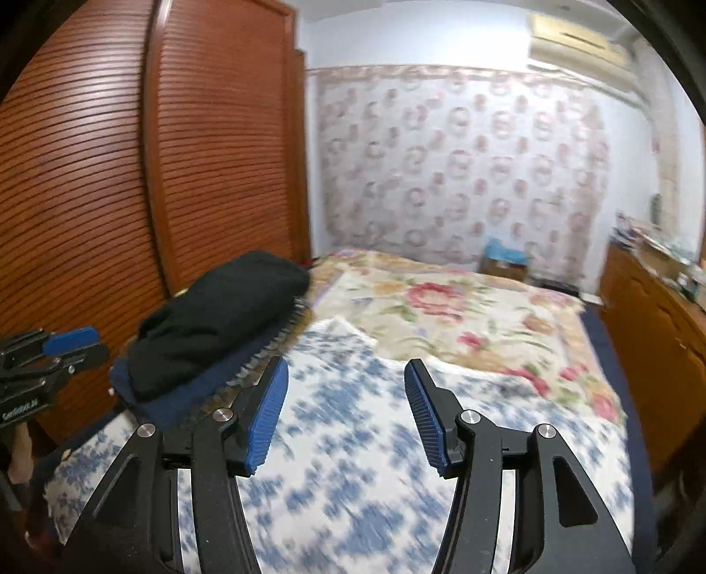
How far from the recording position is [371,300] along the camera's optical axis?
1.095 m

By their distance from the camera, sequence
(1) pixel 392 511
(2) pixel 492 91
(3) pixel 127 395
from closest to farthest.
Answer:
(1) pixel 392 511 < (3) pixel 127 395 < (2) pixel 492 91

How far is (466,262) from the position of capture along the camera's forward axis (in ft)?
6.374

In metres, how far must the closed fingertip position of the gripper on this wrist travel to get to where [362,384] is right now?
0.237

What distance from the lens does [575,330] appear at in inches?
32.53

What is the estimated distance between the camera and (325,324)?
3.002 ft

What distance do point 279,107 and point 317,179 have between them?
1210 millimetres

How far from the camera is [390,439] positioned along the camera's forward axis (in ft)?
0.888

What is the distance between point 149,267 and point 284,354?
618mm

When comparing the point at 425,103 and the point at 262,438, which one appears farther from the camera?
the point at 425,103

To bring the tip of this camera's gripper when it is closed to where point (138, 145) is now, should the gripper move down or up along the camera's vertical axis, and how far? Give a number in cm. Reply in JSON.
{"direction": "up", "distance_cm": 47.2}

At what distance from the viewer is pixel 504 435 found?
2.53 inches

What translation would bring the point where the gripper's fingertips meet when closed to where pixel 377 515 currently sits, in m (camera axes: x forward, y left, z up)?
(0.060, -0.027, -0.170)

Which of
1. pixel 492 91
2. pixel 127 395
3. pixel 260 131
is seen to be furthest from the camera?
pixel 492 91

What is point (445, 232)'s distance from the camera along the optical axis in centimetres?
191.9

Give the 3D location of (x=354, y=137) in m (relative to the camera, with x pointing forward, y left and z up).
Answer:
(1.880, -0.066, 1.221)

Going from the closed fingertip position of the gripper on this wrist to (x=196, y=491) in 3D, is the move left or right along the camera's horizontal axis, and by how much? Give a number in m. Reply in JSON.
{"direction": "left", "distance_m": 0.035}

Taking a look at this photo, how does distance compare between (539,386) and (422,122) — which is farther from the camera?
(422,122)

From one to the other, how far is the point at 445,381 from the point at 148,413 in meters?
0.660

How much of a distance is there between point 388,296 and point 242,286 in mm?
861

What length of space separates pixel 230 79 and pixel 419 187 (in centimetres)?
150.9

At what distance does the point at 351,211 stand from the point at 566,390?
1983 millimetres

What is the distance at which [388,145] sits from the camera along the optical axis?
181.3 cm

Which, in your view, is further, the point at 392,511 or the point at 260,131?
the point at 260,131

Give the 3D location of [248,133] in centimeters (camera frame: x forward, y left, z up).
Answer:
(88.6, 38.5, 63.0)

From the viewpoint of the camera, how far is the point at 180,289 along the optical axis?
0.780 m

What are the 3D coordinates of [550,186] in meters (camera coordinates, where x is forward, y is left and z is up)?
(1.392, -1.429, 0.742)
